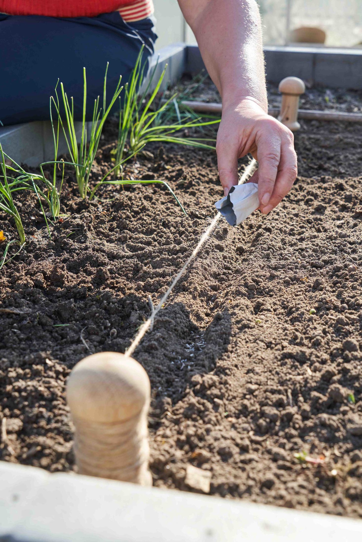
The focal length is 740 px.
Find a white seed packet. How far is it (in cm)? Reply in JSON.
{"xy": [238, 202], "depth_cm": 81.3}
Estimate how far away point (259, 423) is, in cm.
66.9
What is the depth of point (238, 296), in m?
0.833
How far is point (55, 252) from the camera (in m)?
0.892
